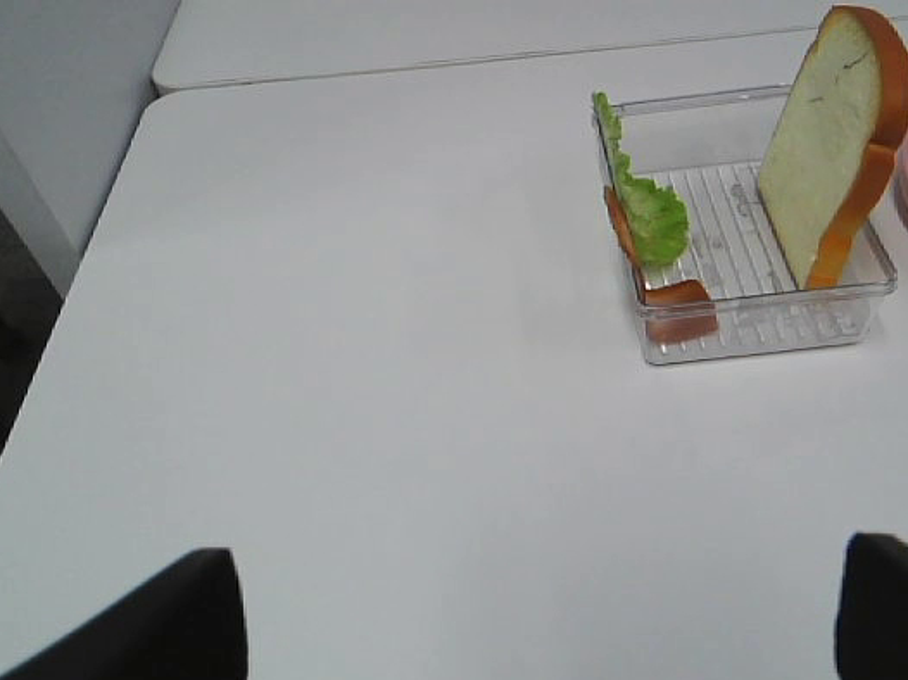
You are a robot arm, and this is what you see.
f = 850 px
Prompt: Suppose the picture is spun 180°: on which side of the bread slice at (827, 164) does the lettuce at (655, 211) land, right or left? Answer in JSON.
Response: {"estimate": "right"}

Prompt: Using only one horizontal arrow key, which one, left or right, walks a crosshair from the lettuce at (655, 211) onto the bread slice at (827, 164)? Answer in JSON.
Response: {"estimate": "right"}

